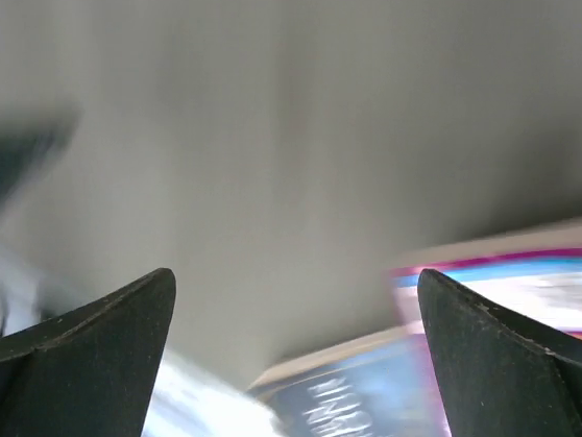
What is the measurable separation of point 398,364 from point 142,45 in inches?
11.31

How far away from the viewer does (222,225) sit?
31.2 cm

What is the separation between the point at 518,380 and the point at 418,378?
154 mm

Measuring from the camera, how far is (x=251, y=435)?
0.365 meters

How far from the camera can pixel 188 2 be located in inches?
10.72

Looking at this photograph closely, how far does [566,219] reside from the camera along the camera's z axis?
0.567 feet

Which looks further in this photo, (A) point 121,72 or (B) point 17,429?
(A) point 121,72

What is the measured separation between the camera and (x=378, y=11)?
0.199m

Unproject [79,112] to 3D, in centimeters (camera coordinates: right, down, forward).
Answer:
(-20.0, -10.1, 39.2)

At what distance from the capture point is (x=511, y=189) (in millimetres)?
183

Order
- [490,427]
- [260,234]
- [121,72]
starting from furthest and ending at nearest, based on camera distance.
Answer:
[121,72]
[260,234]
[490,427]

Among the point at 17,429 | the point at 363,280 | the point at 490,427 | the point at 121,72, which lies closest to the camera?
the point at 17,429

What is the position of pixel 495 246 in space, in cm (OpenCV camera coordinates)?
(9.0, 1.2, 17.5)

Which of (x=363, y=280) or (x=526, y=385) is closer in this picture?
(x=526, y=385)

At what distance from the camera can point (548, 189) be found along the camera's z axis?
0.174 meters

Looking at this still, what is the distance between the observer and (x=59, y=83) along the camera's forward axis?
0.399m

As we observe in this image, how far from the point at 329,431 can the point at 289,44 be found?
249mm

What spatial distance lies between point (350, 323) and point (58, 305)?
0.456 metres

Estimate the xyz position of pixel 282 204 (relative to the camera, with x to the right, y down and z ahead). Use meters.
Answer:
(-0.006, -0.009, 0.271)

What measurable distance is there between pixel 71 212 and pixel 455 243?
418 millimetres

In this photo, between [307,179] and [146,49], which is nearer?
[307,179]

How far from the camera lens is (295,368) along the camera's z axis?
28.1 centimetres

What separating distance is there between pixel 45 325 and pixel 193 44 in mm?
235
